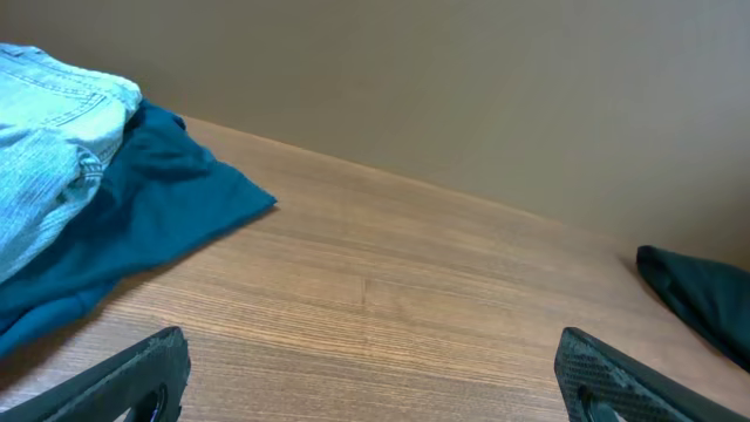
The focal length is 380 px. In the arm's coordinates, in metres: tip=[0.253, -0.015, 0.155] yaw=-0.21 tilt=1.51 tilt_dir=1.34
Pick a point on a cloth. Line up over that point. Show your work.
Cloth: at (68, 106)
Spot straight below the gripper: below the picture
Offset right in the picture ≈ -0.290 m
Offset up in the picture ≈ 0.316 m
Picture right, in the arm's axes = (cos(yaw), sin(yaw)) = (cos(-0.21), sin(-0.21)) = (0.978, -0.208)
Picture up, in the arm's axes = (-sin(yaw), cos(yaw)) = (0.208, 0.978)
Move = offset right * picture right + offset up * picture up = -0.290 * (0.978, -0.208) + 0.316 * (0.208, 0.978) = (-0.218, 0.369) m
Target = tip + move = (0.253, -0.015) + (-0.218, 0.369) = (0.035, 0.354) m
Length of the move = sqrt((-0.218)^2 + 0.369^2) = 0.429 m
Lined up to begin with (within 0.02 m)? 0.429 >= 0.02, so no
